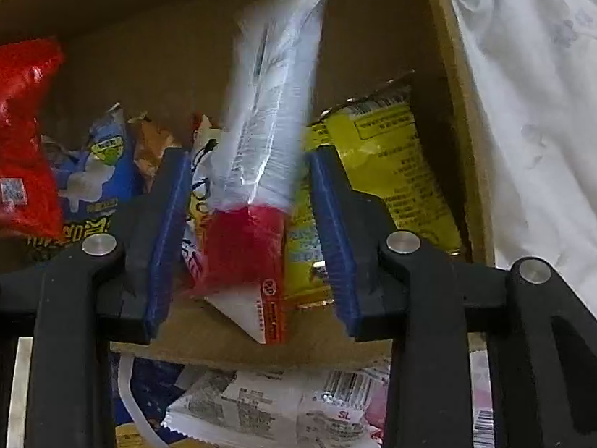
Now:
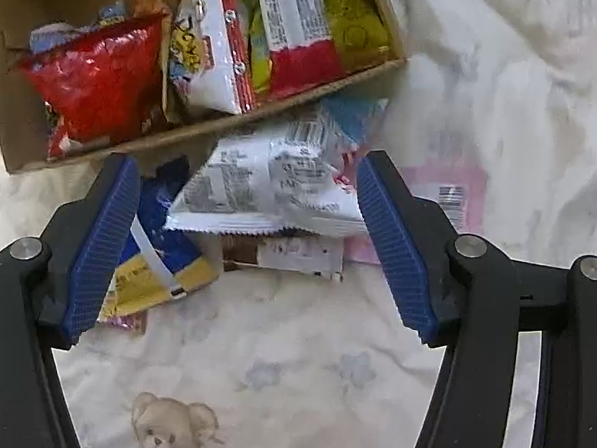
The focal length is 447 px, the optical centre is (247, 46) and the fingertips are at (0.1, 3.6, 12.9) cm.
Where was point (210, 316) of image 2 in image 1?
out of view
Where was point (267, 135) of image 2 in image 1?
[299, 383]
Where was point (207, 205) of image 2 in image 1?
[214, 420]
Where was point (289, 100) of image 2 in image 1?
[333, 346]
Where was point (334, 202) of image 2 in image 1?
out of view
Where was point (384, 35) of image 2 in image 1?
[458, 241]
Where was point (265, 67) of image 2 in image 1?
[303, 273]
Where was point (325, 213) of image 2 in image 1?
out of view
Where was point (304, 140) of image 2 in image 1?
[345, 397]
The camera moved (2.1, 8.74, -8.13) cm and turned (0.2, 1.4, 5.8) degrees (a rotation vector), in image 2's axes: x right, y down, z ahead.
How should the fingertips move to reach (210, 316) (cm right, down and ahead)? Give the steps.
In image 1: out of view, so can't triangulate
Depth by eye: about 25.1 cm
Right of the camera: about -2.4 cm
Down from the camera: about 17.5 cm
From the fingertips = (right, down, depth) - fingertips = (-2.4, 17.5, 25.1) - (0.1, 3.6, 12.9) = (-2.5, 13.9, 12.2) cm
Would closing now pinch that exact spot? no
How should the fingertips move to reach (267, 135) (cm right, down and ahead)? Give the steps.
In image 1: (299, 383)
Lens distortion: too large to triangulate
Depth by eye: about 22.2 cm
Right of the camera = (x - centre x) * depth / focal length = (267 - 247) * 22.2 / 447 = 1.0 cm
Down from the camera = (y - centre y) * depth / focal length = (135 - 46) * 22.2 / 447 = 4.4 cm
From the fingertips = (right, down, depth) - fingertips = (1.0, 4.4, 22.2) - (0.1, 3.6, 12.9) = (0.9, 0.8, 9.3) cm
Would closing now pinch that exact spot? no
